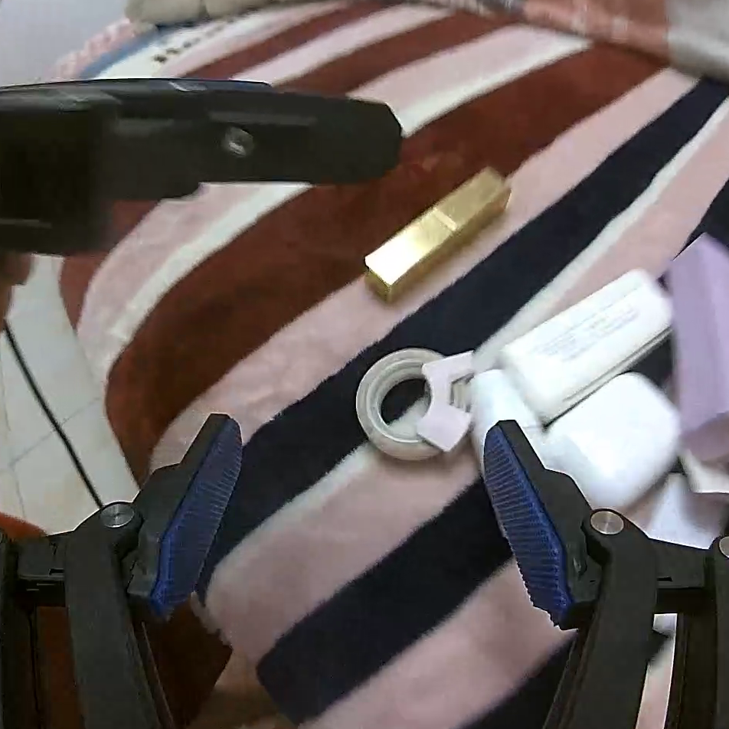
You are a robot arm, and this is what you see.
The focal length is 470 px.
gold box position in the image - <439, 236>
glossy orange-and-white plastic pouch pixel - not in this picture
